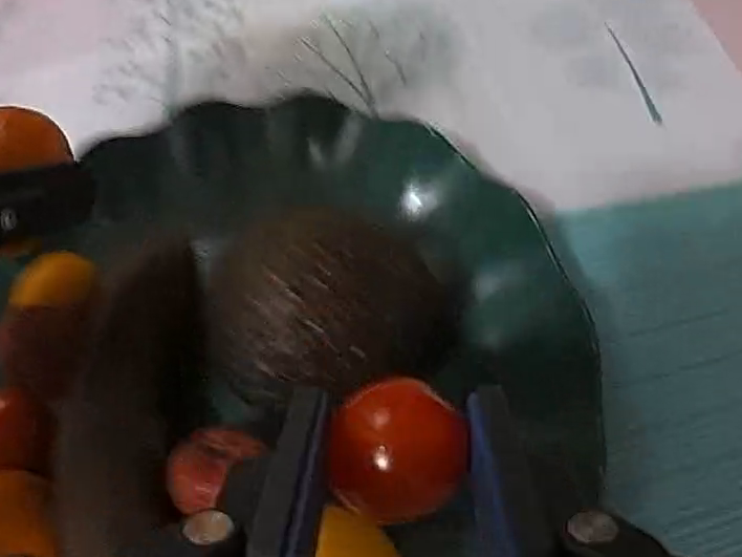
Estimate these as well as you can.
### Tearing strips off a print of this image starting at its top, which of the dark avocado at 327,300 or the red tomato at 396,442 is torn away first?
the dark avocado

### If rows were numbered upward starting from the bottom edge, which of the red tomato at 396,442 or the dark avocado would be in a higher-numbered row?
the dark avocado

